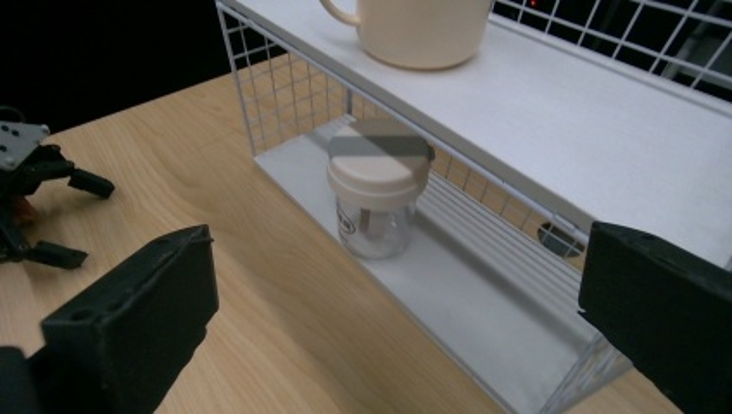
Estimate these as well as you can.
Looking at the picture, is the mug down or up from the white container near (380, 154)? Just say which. up
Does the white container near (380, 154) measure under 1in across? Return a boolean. False
